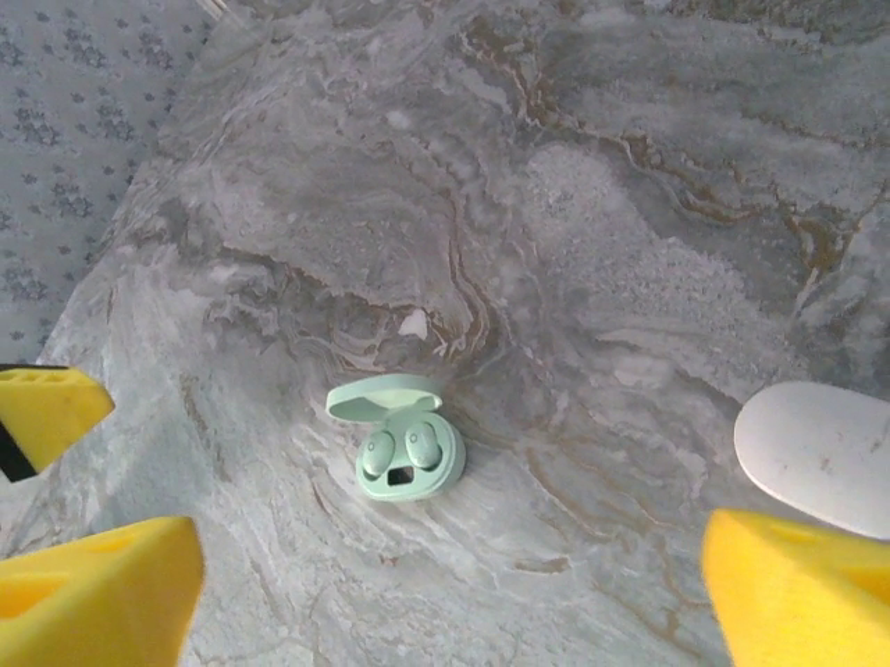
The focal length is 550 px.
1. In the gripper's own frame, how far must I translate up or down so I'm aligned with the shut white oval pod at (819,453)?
3.4 centimetres down
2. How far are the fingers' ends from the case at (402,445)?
17.6 centimetres
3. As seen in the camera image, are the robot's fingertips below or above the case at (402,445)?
below
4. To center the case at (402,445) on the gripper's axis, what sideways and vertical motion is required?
2.2 centimetres left / 9.2 centimetres down
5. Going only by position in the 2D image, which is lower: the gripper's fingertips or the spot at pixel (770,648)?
the spot at pixel (770,648)
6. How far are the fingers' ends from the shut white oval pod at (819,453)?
13.7 centimetres
